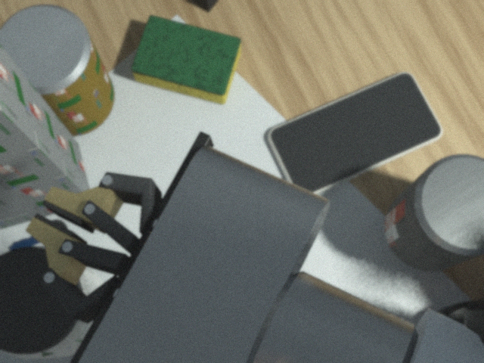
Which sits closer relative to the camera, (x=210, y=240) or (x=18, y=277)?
(x=210, y=240)

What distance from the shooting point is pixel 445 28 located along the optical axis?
0.627m

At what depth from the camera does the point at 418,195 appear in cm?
47.7

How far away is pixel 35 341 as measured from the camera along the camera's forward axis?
0.459m

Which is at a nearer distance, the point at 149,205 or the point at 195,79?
the point at 149,205

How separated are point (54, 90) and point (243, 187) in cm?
25.7

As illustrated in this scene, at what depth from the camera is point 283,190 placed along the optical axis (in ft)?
0.953

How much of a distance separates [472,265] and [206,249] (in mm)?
361

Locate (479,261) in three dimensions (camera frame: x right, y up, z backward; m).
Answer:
(0.204, -0.068, -0.574)

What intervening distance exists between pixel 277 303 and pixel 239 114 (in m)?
0.360

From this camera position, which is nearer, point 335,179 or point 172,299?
point 172,299

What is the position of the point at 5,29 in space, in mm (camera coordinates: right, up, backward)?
(-178, 114, -504)

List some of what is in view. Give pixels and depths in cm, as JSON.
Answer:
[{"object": "can", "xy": [439, 215], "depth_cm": 47.1}]

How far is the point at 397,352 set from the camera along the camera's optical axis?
252 mm

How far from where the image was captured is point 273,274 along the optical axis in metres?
0.278

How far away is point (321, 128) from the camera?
59.3 cm

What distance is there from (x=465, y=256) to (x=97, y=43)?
1.227 feet

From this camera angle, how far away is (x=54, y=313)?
1.522 ft
